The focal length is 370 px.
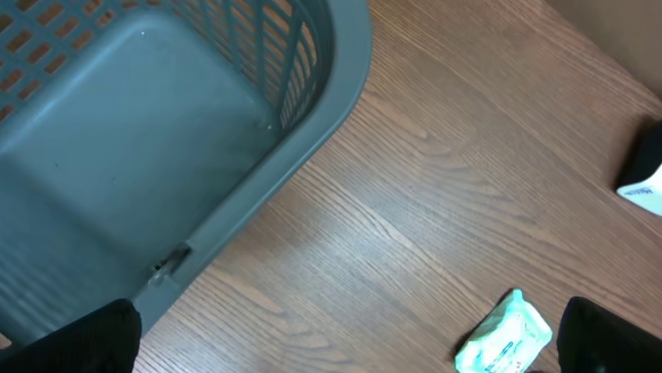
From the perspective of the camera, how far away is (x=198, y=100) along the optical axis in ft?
1.456

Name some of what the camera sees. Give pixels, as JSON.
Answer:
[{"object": "grey mesh basket", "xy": [255, 154]}]

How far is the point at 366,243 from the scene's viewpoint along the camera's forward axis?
0.459 meters

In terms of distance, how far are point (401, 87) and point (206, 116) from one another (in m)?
0.245

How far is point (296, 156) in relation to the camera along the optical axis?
0.594 ft

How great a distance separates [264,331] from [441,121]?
1.124 feet

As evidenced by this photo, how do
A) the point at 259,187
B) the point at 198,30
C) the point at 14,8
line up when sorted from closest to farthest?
the point at 259,187, the point at 14,8, the point at 198,30

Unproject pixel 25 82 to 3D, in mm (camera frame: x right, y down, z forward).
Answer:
(-314, -107, 384)

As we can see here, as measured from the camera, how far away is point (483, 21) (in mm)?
495

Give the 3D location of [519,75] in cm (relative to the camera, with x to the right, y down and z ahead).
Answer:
(25.4, -14.9, 49.5)

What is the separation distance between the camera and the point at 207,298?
0.437m

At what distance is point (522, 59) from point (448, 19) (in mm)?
115

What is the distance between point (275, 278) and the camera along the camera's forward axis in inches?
17.56

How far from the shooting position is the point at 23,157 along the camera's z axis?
0.421 metres

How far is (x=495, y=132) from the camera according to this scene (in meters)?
0.486

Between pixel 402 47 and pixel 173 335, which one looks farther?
pixel 402 47

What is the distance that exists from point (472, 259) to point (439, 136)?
0.164 metres

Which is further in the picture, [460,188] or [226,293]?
[460,188]
